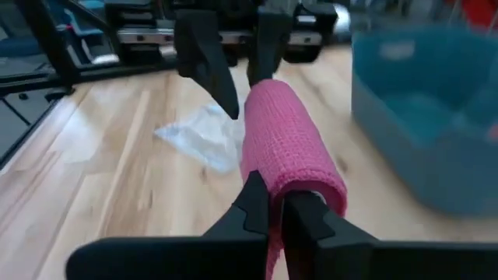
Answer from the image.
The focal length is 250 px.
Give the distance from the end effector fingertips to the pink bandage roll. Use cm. Estimated at 1.7 centimeters.
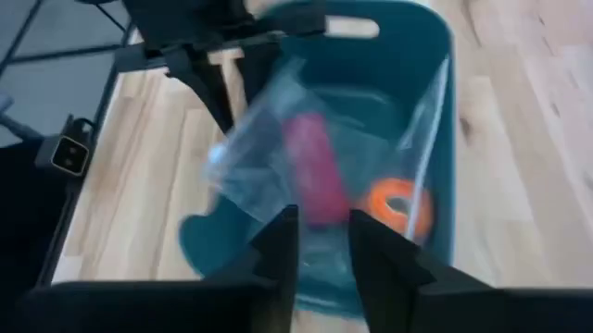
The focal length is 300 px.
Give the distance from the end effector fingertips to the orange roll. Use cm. Estimated at 12.3 centimeters.
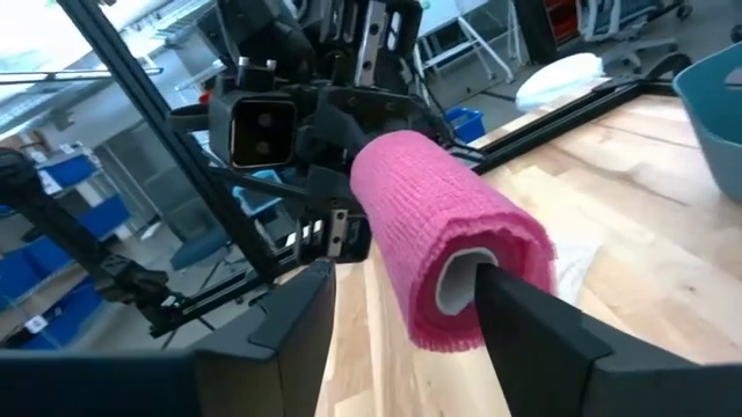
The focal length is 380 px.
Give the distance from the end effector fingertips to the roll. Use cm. Estimated at 2.2 centimeters.
